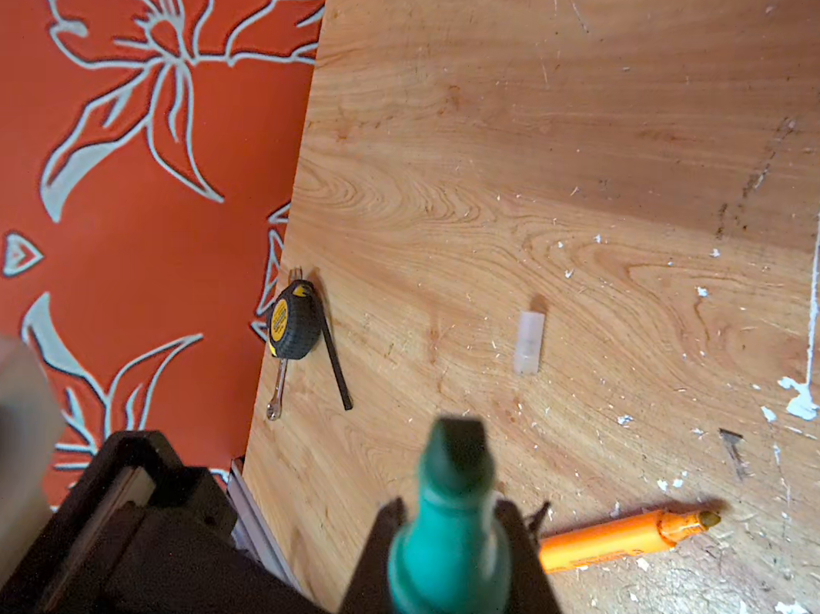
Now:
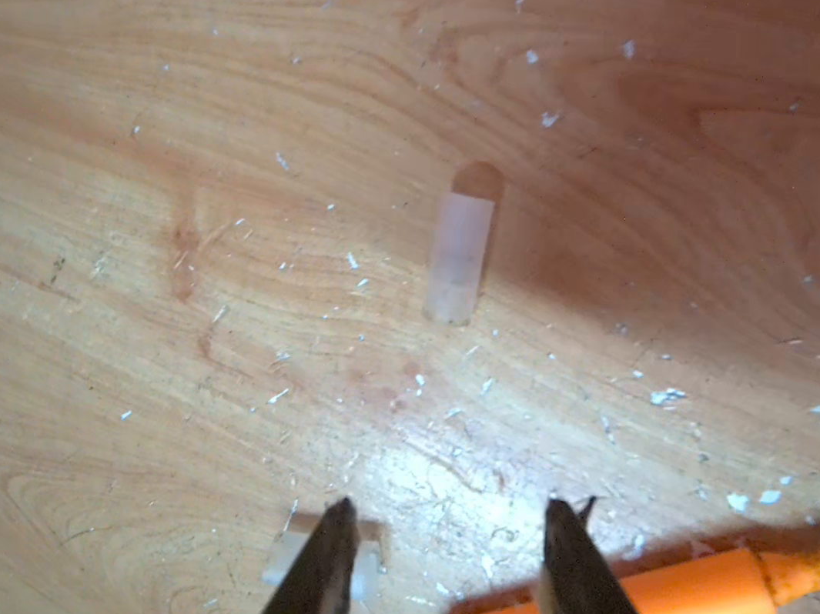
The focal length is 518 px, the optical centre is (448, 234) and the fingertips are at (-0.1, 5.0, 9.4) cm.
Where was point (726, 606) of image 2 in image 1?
[637, 537]
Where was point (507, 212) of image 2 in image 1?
[551, 319]
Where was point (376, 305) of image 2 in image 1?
[502, 367]
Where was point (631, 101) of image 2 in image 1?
[600, 263]
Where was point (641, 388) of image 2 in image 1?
[613, 415]
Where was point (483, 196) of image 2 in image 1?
[540, 311]
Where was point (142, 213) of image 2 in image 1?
[420, 322]
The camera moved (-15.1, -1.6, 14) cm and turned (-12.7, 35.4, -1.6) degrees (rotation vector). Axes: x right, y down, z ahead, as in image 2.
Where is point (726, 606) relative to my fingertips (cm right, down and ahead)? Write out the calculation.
Same point in image 1: (637, 537)
Lens distortion: small
Without the rotation = (637, 537) rotated by (12.7, -35.4, 1.6) degrees = (296, 392)
Shift in x = 296 - 726 = -430 px
Pixels from centre = 296 - 448 = -152 px
Depth = (focal length × move right - pixels from centre × move ahead) / shift = (518 × (-15.1) - (-152) × 14) / (-430) = (-7821.8 - (-2128)) / (-430) = -5693.8 / (-430) = 13.2 cm
Right of the camera ≈ 7.1 cm
Down from the camera ≈ 8.9 cm
Offset = (right, down, depth) - fingertips = (7.1, 8.9, 13.2) - (-0.1, 5.0, 9.4) = (7.2, 3.9, 3.8) cm
Between the fingers? no
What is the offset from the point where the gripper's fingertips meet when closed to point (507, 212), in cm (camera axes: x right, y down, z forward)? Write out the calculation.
Same point in image 1: (551, 319)
Lens distortion: small
Without the rotation = (551, 319) rotated by (12.7, -35.4, 1.6) degrees = (214, 200)
Shift in x = 214 - 507 = -293 px
Pixels from centre = 214 - 448 = -234 px
Depth = (focal length × move right - pixels from centre × move ahead) / shift = (518 × (-15.1) - (-234) × 14) / (-293) = (-7821.8 - (-3276)) / (-293) = -4545.8 / (-293) = 15.5 cm
Right of the camera = (x - centre x) × depth / focal length = (507 - 448) × 15.5 / 518 = 1.8 cm
Down from the camera = (y - centre y) × depth / focal length = (212 - 234) × 15.5 / 518 = -0.7 cm
Offset = (right, down, depth) - fingertips = (1.8, -0.7, 15.5) - (-0.1, 5.0, 9.4) = (1.9, -5.7, 6.1) cm
Between the fingers? no
